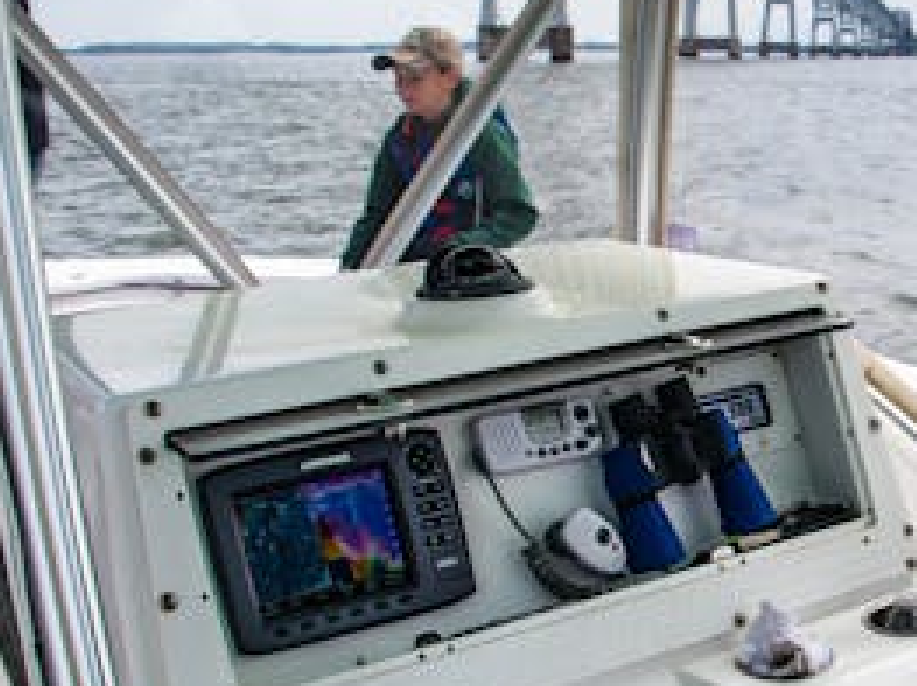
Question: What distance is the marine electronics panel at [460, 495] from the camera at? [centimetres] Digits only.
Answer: 197.4

